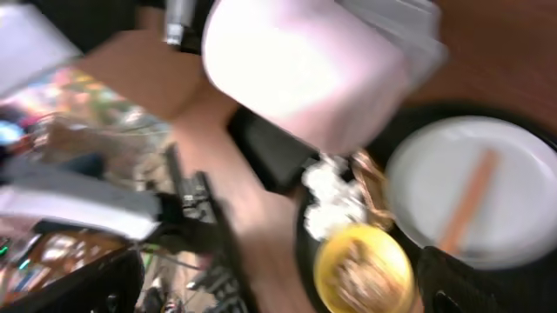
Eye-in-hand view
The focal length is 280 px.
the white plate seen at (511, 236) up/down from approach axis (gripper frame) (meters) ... down: 0.141
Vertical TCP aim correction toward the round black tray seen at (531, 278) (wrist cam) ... down
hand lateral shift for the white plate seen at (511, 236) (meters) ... right: 0.262
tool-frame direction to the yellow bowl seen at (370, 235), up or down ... down
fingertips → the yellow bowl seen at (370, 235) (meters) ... 0.314
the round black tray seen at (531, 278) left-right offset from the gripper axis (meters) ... right: 0.265
